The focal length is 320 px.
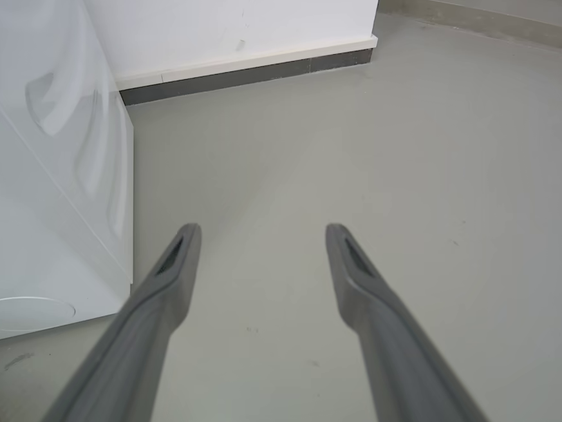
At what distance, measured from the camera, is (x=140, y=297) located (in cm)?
7.8

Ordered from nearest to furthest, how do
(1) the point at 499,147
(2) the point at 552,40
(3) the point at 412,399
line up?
(3) the point at 412,399 < (1) the point at 499,147 < (2) the point at 552,40

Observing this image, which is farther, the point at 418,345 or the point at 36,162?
the point at 36,162

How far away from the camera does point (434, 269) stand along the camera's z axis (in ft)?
1.773

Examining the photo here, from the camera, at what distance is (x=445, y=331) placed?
47.8 cm

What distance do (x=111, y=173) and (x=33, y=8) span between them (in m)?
0.239

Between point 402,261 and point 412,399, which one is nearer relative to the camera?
point 412,399

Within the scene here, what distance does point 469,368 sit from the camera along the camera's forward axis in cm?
44.4

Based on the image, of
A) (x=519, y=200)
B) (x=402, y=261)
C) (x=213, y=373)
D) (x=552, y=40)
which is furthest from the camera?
(x=552, y=40)

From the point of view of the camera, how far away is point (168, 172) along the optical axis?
2.200 ft

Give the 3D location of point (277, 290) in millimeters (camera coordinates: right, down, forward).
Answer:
(-8, 128, 511)

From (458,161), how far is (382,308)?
0.722m

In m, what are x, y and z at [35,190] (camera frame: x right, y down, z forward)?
(-0.221, -0.019, 0.268)

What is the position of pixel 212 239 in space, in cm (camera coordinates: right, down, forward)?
(-12.6, 5.2, 56.8)

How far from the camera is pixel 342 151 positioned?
0.714 m

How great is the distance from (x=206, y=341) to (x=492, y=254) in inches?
19.40

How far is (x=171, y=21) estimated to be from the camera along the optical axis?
0.707 m

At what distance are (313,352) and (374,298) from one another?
410mm

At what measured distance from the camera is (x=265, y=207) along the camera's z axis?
614 millimetres

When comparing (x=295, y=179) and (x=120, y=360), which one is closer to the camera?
(x=120, y=360)

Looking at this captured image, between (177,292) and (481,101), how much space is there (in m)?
0.964

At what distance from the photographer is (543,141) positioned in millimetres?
745

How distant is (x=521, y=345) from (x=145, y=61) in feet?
3.027
